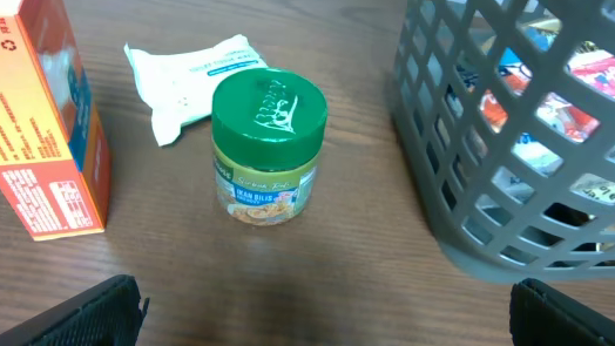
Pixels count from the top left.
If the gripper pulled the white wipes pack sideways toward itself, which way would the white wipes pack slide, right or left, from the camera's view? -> right
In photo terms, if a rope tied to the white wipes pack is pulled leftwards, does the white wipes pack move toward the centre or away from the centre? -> away from the centre
